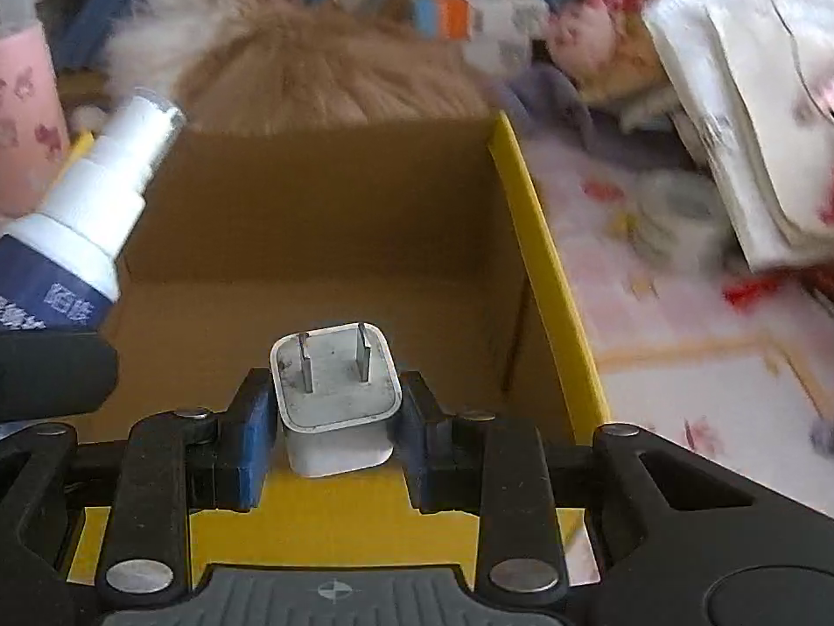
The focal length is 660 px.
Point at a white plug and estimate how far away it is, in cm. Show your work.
Position in the image: (337, 392)
Edges: (325, 328), (353, 472)
Span in the image = √((353 - 325)² + (472 - 328)²) = 147 px
Actual span ≈ 3.0 cm
Distance = focal length · actual span / span in the image = 660 · 3.0 / 147 = 13.5 cm
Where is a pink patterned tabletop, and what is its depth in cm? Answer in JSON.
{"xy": [685, 348], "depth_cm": 36.5}
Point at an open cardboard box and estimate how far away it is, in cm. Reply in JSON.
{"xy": [353, 207], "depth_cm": 38.0}
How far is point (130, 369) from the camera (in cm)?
36.6
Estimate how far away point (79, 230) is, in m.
0.141
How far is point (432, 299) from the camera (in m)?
0.397
